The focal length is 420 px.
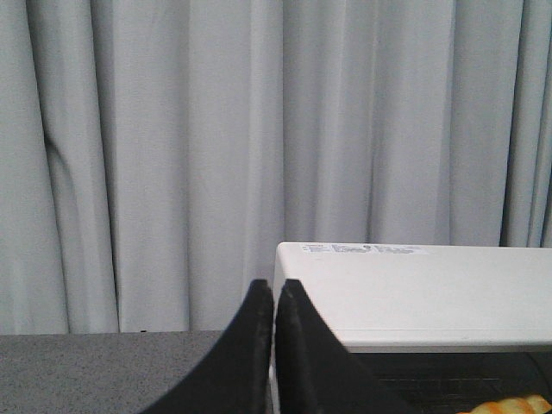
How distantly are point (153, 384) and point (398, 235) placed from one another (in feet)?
1.371

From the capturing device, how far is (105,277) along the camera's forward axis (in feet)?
2.065

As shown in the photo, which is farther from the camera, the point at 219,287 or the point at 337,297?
the point at 219,287

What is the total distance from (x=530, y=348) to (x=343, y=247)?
0.683 ft

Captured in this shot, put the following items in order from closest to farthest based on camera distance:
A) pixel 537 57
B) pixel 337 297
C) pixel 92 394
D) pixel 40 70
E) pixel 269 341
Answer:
1. pixel 269 341
2. pixel 337 297
3. pixel 92 394
4. pixel 40 70
5. pixel 537 57

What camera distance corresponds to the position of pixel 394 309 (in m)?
0.360

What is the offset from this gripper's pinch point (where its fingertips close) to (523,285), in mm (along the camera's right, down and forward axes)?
(243, 61, 305)

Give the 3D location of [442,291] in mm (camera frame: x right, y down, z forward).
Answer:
(154, 94, 398)

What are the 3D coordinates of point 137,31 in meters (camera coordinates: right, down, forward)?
(-0.181, -0.207, 0.559)

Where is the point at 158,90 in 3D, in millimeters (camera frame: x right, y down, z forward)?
(-161, -136, 583)

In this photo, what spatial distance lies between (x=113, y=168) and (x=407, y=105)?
0.440 m

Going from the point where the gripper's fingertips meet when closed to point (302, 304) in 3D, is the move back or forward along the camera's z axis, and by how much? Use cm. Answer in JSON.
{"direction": "back", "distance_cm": 2.1}

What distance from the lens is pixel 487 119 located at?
2.264ft

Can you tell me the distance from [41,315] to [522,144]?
0.789 m

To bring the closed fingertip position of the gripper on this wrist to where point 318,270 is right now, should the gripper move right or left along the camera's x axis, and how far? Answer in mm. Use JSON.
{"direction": "right", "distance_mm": 43}

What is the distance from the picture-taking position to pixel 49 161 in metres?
0.605

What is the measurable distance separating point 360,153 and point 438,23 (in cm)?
21.2

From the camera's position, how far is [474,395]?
0.469 metres

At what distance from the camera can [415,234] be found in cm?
68.1

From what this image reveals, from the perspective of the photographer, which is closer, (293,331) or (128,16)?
(293,331)

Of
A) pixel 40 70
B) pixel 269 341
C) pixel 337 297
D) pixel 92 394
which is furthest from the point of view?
pixel 40 70

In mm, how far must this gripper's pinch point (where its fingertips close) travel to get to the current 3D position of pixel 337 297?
270

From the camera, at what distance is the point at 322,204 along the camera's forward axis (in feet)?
2.189

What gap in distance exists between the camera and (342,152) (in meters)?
0.646

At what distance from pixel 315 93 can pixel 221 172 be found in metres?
0.187

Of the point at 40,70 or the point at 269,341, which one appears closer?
the point at 269,341

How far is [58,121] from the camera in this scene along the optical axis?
1.934 feet
